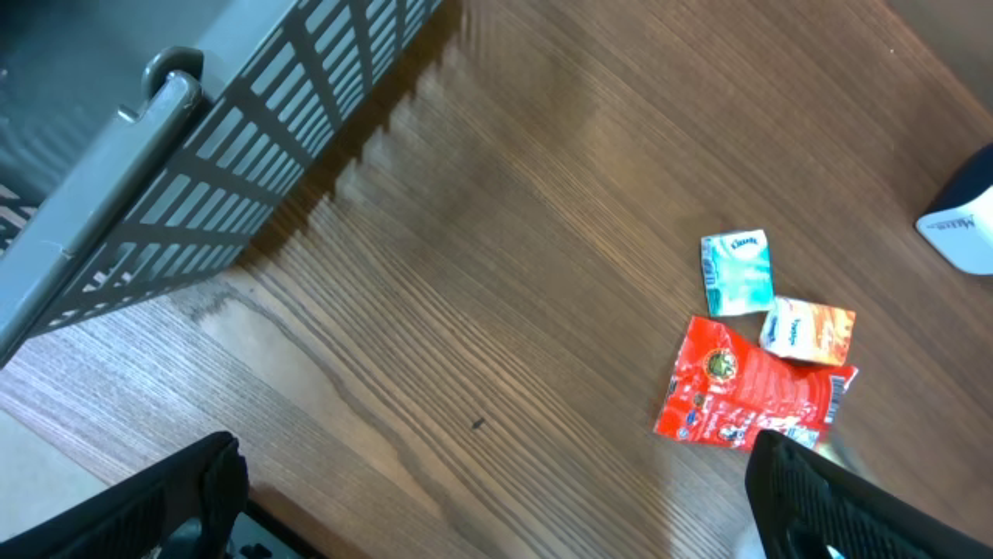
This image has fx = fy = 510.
Are my finger tips less than 70 centimetres off from the teal pack? Return a boolean. True
What is the remaining forward travel for the fingers to reach the red bag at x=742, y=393? Report lengths in centimeters. Number only. 29.6
The red bag, left or right of the fingertips, and how much? Report lengths in centimeters. Number only. Positive means left. -22.4
